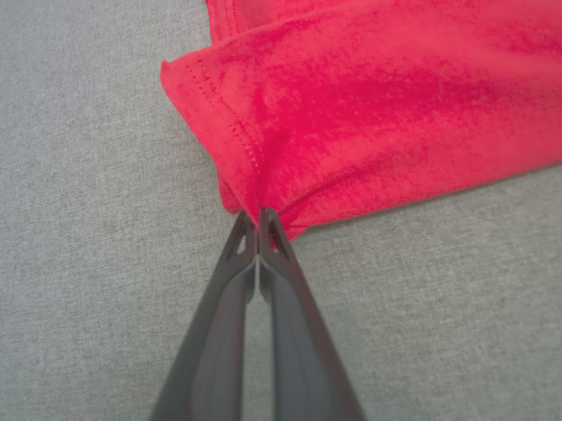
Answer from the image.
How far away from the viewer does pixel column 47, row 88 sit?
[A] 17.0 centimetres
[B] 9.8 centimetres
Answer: A
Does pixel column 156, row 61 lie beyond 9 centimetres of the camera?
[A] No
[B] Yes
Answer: B
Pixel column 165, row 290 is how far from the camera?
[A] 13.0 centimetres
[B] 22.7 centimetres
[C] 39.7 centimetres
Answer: A
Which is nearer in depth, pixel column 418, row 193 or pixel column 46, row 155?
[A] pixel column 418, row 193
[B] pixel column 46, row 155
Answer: A
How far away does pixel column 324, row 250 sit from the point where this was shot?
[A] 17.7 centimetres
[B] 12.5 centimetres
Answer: B
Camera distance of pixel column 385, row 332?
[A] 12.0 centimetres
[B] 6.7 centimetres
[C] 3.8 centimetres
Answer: A
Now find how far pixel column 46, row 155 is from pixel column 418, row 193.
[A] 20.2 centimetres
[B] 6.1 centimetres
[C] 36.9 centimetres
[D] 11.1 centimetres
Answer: A
